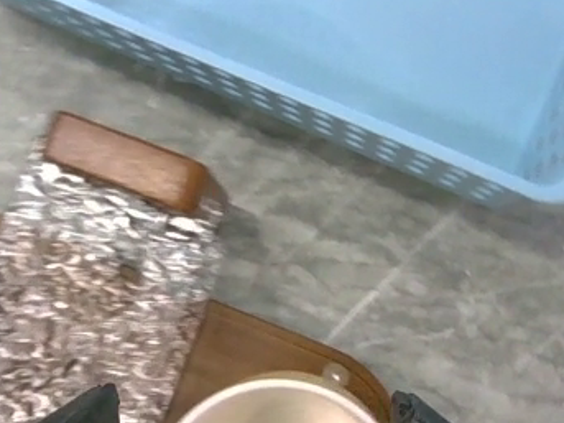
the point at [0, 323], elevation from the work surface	8 cm
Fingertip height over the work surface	20 cm
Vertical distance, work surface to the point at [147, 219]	9 cm
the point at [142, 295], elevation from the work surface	9 cm
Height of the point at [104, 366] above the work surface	9 cm
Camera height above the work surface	34 cm
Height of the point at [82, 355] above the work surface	8 cm
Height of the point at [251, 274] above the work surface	0 cm
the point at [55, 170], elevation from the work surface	9 cm
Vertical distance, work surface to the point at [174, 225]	9 cm
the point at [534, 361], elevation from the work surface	0 cm
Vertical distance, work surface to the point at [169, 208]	9 cm
